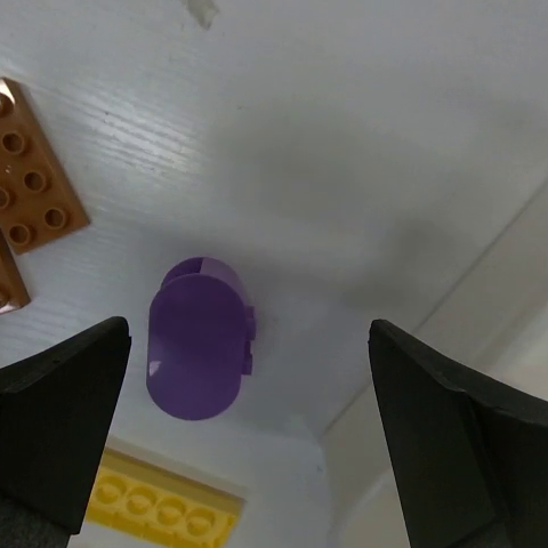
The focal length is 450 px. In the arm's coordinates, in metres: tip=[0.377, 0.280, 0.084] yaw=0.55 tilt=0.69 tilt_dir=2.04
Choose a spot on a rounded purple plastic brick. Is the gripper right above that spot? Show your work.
Rounded purple plastic brick: pixel (195, 344)
Where the gripper would land: (246, 306)
Error right in the picture ≈ -0.020 m
Error up in the picture ≈ -0.015 m
Picture right, in the arm's axes = (cos(yaw), sin(yaw)) = (cos(0.55), sin(0.55)) = (0.853, 0.523)
Picture up, in the arm's axes = (-sin(yaw), cos(yaw)) = (-0.523, 0.853)
Move = error right × picture right + error up × picture up = -0.020 × (0.853, 0.523) + (-0.015) × (-0.523, 0.853) = (-0.009, -0.023) m
Target = tip + move = (0.377, 0.280) + (-0.009, -0.023) = (0.368, 0.257) m
Distance to move = √((-0.009)² + (-0.023)²) = 0.025 m
Lined up (within 0.02 m)? 0.025 ≥ 0.02, so no
